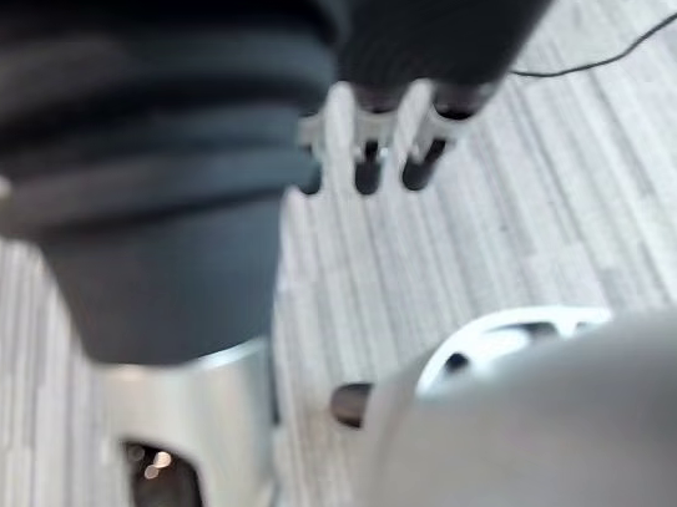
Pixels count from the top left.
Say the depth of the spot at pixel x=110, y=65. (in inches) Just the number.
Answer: 1.4
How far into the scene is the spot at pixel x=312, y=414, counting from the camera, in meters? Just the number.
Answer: 0.562
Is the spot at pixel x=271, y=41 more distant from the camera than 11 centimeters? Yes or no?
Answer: No.
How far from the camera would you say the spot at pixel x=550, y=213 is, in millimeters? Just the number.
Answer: 551
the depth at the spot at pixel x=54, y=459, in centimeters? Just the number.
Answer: 71.9
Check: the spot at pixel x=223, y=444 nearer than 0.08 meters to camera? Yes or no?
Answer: Yes.
